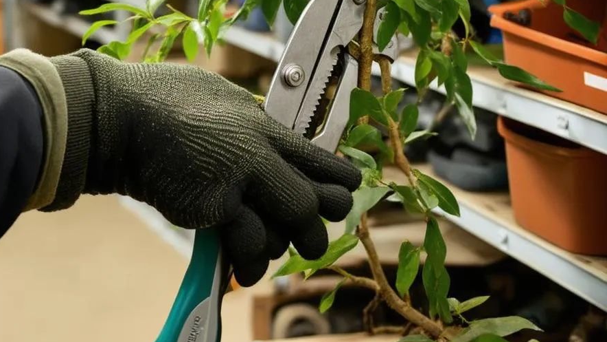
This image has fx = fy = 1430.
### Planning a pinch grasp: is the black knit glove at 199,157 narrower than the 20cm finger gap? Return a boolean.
True

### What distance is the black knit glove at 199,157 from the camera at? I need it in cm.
88.0cm, roughly.

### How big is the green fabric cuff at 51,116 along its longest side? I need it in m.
I make the green fabric cuff at 51,116 about 0.091m.

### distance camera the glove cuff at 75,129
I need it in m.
The glove cuff at 75,129 sits about 0.871m away.

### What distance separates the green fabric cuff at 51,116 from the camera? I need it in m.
Estimated at 0.859m.

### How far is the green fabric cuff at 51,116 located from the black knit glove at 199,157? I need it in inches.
About 3.7in apart.

